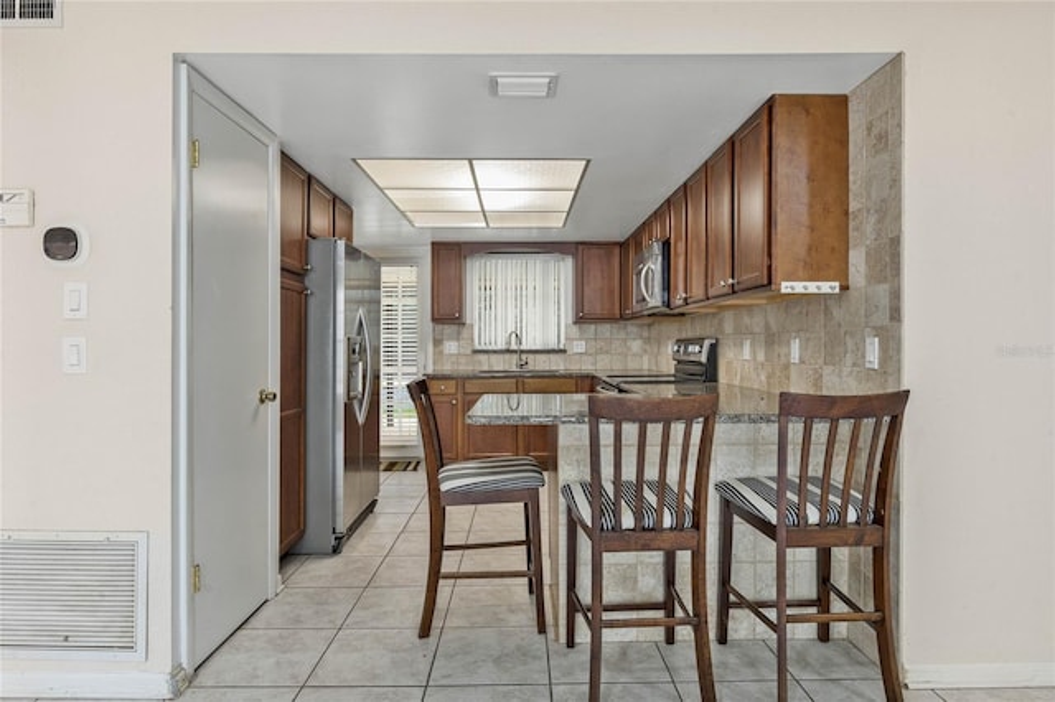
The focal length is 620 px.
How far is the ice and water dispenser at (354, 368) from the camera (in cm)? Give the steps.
Opposite edges: (355, 335), (355, 400)
Actual size ≈ 37.2 cm
Size in pixels = 400 - 335 = 65 px
Depth = focal length × actual size / size in pixels = 620 × 37.2 / 65 = 354.8 cm
